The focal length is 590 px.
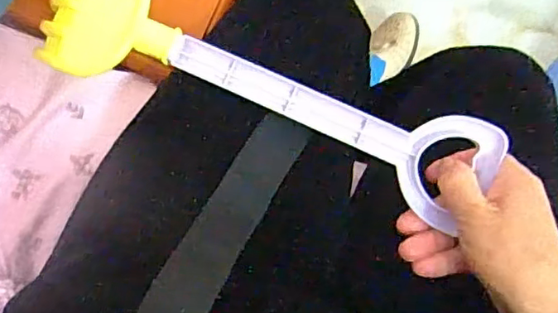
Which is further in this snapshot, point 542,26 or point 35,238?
point 542,26

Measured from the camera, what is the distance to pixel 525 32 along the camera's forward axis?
3.604 ft

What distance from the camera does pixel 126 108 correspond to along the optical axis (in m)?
0.451

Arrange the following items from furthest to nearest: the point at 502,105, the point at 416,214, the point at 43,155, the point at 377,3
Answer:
the point at 377,3 > the point at 502,105 > the point at 43,155 > the point at 416,214

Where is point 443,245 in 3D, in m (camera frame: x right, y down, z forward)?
(0.103, 0.056, 0.374)

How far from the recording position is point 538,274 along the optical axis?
0.325m

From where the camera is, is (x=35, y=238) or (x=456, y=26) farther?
(x=456, y=26)

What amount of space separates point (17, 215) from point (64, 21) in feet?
0.463

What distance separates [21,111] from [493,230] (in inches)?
12.99

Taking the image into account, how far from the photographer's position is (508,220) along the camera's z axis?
342 millimetres

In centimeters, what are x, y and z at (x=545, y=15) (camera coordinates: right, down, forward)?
(50.4, -26.8, 112.1)

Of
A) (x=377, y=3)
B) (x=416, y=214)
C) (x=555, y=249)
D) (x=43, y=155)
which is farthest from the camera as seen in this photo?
(x=377, y=3)

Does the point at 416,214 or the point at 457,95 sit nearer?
the point at 416,214

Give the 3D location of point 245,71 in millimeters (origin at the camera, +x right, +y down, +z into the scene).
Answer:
(-22, -56, 386)

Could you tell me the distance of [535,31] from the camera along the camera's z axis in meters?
1.105

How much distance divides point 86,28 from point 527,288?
30.6cm

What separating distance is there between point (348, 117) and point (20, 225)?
0.241 metres

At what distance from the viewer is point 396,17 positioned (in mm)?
931

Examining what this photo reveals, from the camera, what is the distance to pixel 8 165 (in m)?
0.413

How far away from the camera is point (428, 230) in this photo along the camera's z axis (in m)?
0.376

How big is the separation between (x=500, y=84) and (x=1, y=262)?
1.355ft

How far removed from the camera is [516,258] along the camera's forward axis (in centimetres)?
33.1

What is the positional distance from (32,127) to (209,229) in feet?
0.584
